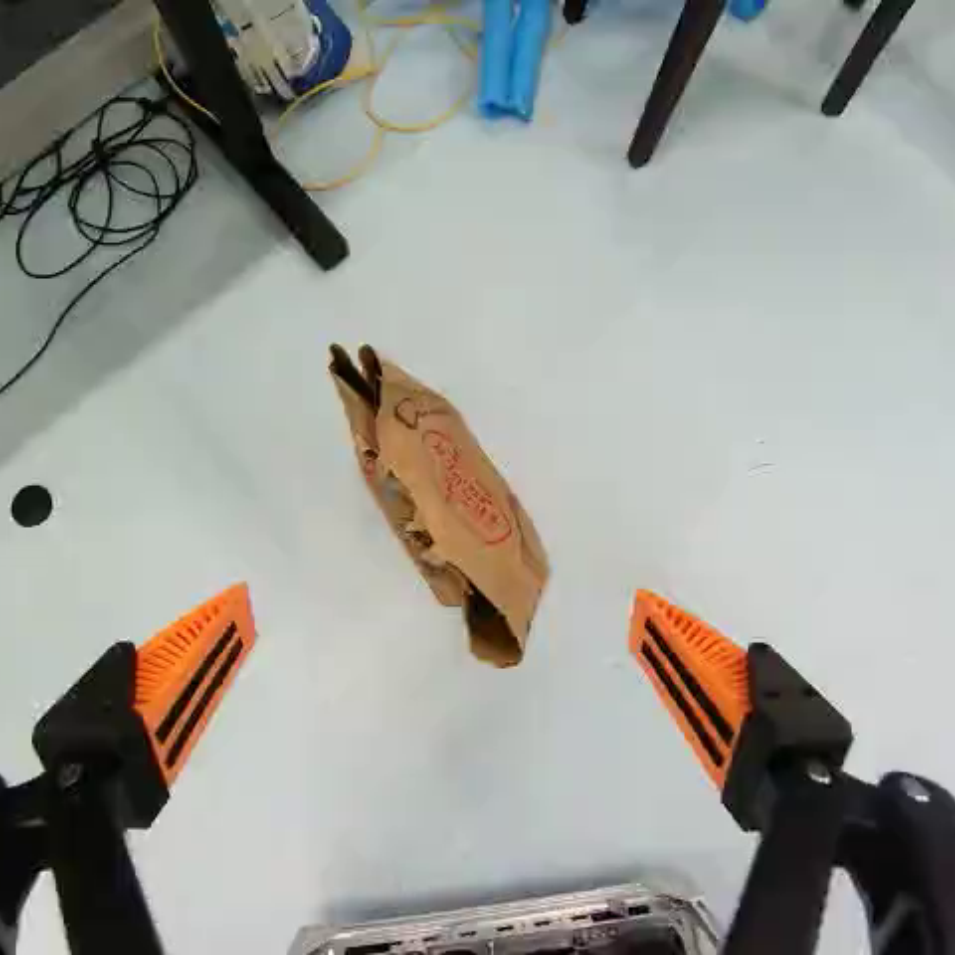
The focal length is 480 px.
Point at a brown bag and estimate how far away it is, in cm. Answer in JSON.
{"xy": [450, 506], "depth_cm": 52.3}
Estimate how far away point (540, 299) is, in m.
0.86
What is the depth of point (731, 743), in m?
0.12
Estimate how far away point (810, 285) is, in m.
0.85
